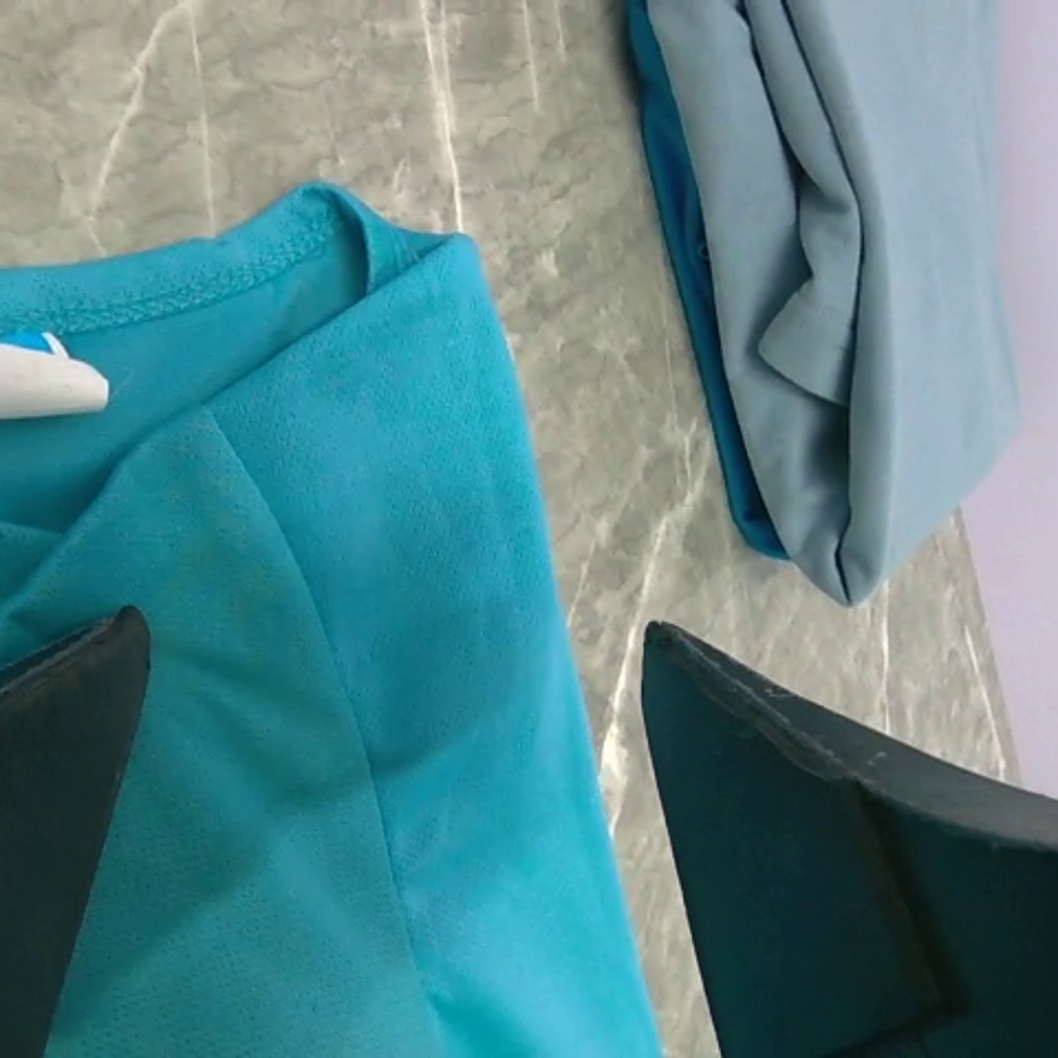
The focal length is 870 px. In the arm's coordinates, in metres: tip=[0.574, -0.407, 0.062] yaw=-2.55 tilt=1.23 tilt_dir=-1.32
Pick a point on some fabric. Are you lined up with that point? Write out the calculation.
Fabric: at (362, 858)
Going straight down, the gripper lands at: (303, 645)
Gap right in the picture ≈ 0.020 m
Gap up in the picture ≈ -0.042 m
Picture right, in the arm's axes = (cos(yaw), sin(yaw)) = (cos(-2.55), sin(-2.55)) = (-0.830, -0.558)
Picture up, in the arm's axes = (-sin(yaw), cos(yaw)) = (0.558, -0.830)
Move = gap right × picture right + gap up × picture up = 0.020 × (-0.830, -0.558) + (-0.042) × (0.558, -0.830) = (-0.040, 0.024) m
Target = tip + move = (0.574, -0.407) + (-0.040, 0.024) = (0.534, -0.383) m
Distance to move = √((-0.040)² + 0.024²) = 0.047 m
Lined up (within 0.02 m)? 0.047 ≥ 0.02, so no
